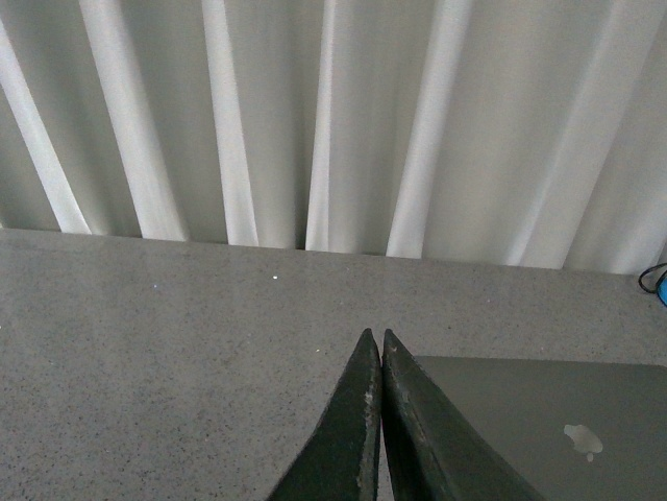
### Would you say the laptop is less than 11 inches from the gripper's fingertips? True or false?
False

